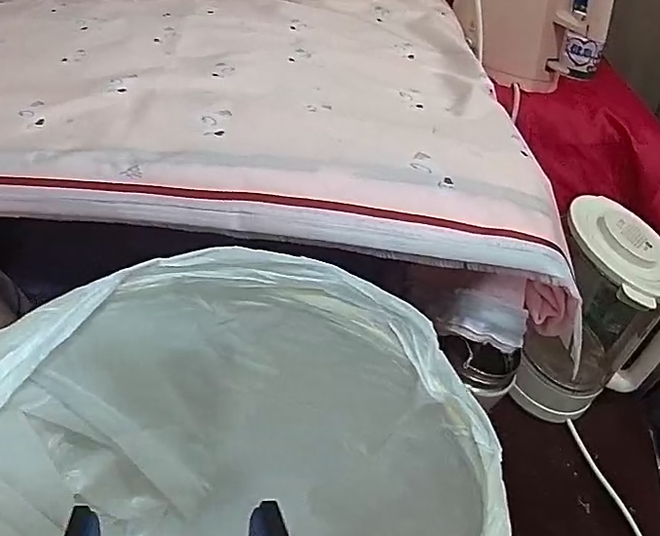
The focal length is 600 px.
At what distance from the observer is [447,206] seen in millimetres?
343

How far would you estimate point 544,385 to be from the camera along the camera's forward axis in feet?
2.040

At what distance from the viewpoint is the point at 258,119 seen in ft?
1.287

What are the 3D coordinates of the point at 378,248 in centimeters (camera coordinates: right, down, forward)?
(2.7, -1.1, 33.8)

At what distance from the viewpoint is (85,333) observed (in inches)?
10.43

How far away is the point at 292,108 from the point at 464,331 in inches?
7.36

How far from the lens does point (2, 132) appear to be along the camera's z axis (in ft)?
1.146

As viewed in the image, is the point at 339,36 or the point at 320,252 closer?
the point at 320,252

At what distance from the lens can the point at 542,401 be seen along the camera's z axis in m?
0.628

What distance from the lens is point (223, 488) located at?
38.3cm

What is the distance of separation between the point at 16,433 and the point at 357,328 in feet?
0.567

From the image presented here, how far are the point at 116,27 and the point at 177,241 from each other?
0.283m

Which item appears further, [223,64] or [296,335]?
[223,64]

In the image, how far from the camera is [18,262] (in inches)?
19.82

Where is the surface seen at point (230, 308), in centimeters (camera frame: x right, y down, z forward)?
(-5.0, 2.1, 30.5)

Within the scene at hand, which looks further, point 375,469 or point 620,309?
point 620,309

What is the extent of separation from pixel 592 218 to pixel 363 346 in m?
0.383

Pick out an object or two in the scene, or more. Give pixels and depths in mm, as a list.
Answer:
- bin [483, 443]: 241 mm
